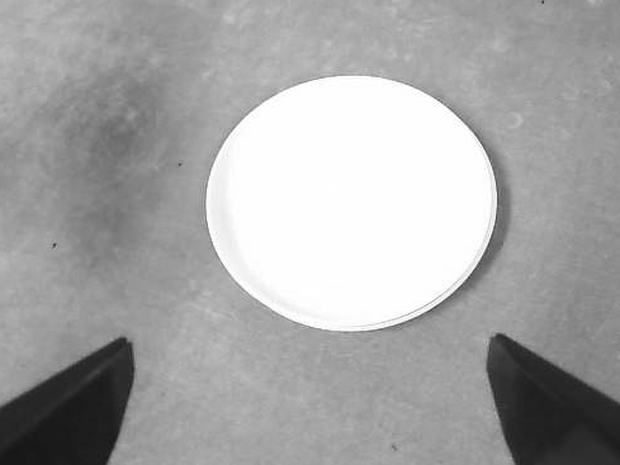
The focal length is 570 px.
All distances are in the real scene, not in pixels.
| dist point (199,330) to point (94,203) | 6.1 inches. |
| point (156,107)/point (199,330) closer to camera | Point (199,330). |
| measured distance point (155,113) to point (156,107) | 0.3 inches. |
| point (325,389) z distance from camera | 15.0 inches. |
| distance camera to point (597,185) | 16.0 inches. |
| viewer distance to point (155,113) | 20.3 inches. |
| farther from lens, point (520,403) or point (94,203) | Point (94,203). |
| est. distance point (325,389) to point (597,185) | 9.4 inches. |
